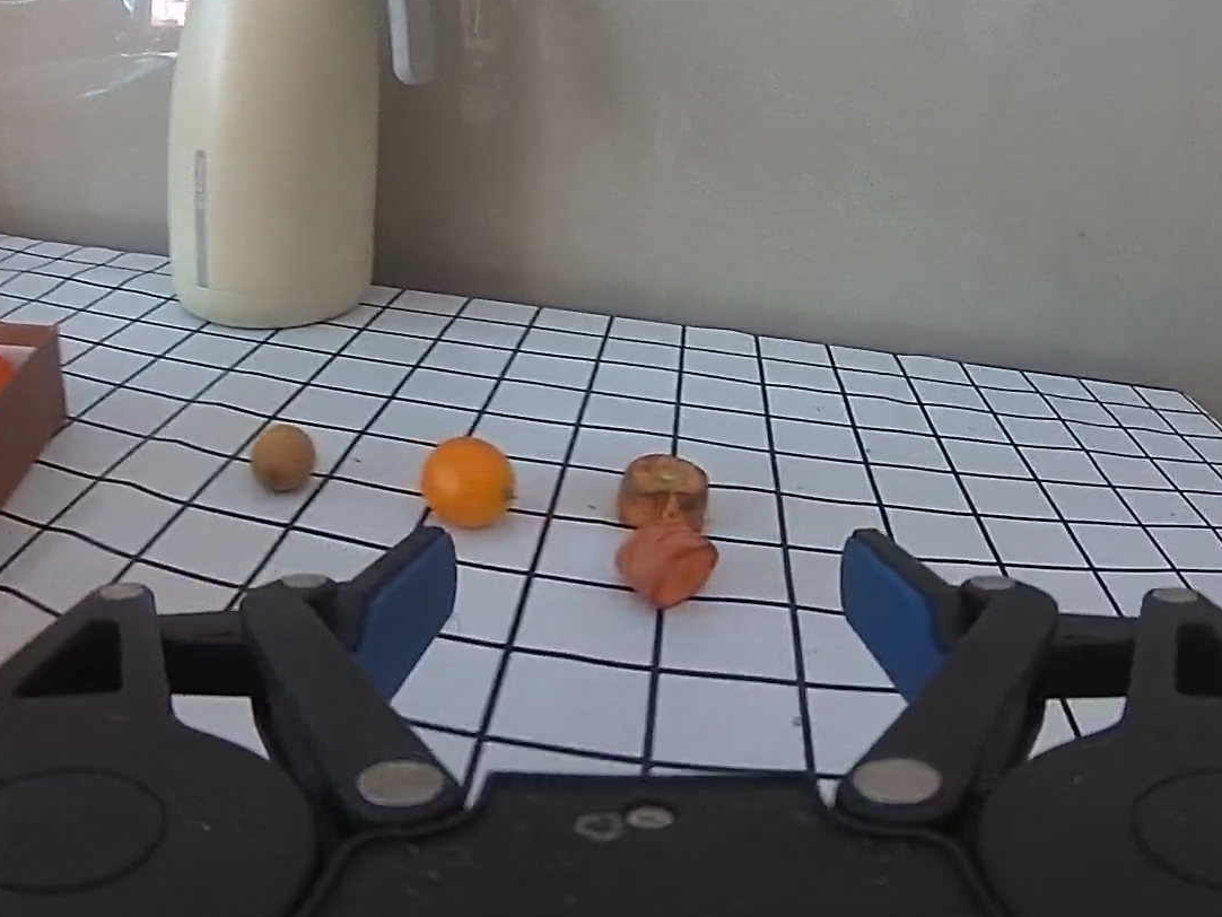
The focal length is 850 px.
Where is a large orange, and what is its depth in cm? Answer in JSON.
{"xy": [468, 481], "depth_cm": 30.0}
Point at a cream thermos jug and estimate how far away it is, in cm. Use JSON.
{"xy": [298, 1], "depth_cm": 40.3}
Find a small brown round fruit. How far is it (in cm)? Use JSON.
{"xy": [279, 451], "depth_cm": 30.4}
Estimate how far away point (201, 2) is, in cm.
40.1
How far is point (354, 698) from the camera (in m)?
0.07
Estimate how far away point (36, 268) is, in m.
0.49
